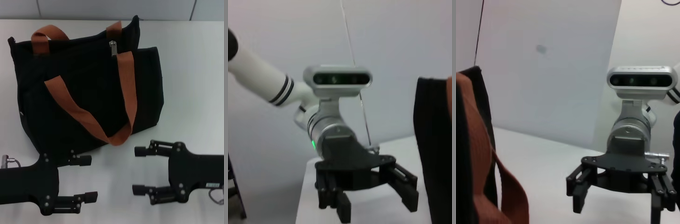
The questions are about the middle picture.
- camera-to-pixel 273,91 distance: 0.469 meters
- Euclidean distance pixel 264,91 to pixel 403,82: 0.483 meters
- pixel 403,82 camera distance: 0.832 meters
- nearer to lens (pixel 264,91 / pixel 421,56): pixel 264,91
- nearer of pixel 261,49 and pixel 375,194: pixel 375,194
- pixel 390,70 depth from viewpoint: 0.825 meters
